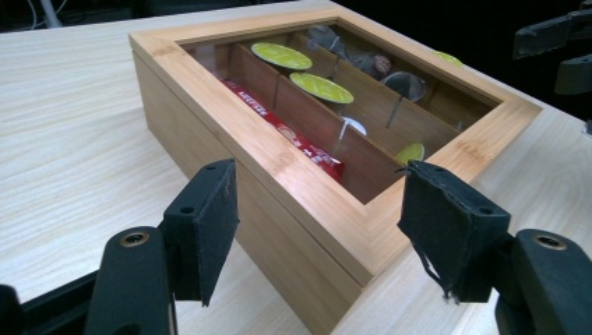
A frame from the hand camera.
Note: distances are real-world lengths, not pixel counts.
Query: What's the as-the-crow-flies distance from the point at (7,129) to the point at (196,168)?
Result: approx. 17.2 cm
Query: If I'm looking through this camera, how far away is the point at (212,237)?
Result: approx. 7.7 cm
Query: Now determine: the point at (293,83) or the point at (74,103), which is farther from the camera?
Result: the point at (74,103)
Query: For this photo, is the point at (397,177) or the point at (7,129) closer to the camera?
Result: the point at (397,177)
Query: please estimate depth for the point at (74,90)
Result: approx. 29.7 cm
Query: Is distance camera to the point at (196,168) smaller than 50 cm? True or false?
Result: true
